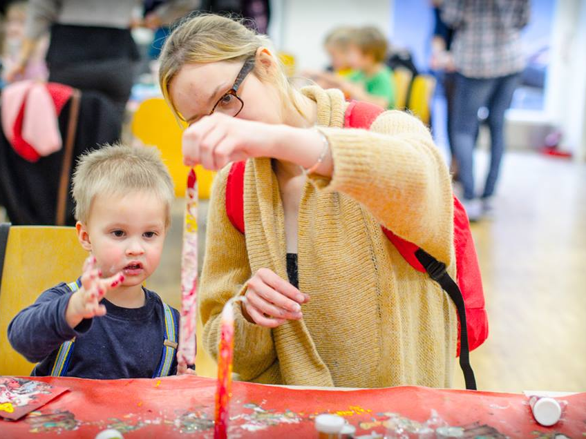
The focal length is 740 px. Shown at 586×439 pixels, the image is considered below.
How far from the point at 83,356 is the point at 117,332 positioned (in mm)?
68

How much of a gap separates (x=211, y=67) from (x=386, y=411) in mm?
616

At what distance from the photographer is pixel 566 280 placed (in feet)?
12.4

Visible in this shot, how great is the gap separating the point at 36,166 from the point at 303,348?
6.79 ft

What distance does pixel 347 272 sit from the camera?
4.24ft

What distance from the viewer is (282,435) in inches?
36.8

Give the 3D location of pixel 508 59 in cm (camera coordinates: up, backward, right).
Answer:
(100, -466, 135)

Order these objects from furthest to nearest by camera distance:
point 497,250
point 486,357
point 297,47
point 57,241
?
point 297,47 > point 497,250 > point 486,357 > point 57,241

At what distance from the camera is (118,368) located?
1.23 meters

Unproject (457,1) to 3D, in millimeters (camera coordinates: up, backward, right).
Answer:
(1382, -4720, 1045)

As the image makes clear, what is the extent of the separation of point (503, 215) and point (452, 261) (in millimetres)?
4183

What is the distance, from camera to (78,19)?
3001 mm

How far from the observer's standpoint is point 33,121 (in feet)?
9.74

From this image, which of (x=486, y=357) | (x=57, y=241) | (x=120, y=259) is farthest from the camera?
(x=486, y=357)

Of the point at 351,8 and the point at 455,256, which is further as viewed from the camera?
the point at 351,8

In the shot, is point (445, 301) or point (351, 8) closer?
point (445, 301)

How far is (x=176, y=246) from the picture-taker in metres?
4.01

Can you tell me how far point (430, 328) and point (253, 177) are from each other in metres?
0.41

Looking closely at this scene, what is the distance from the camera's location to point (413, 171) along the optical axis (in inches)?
41.5

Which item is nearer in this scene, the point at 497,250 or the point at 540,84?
the point at 497,250

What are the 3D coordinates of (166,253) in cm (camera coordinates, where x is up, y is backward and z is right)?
(-18, -383, -65)

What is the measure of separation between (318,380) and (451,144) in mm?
4048

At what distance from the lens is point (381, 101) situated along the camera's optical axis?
4.47 metres
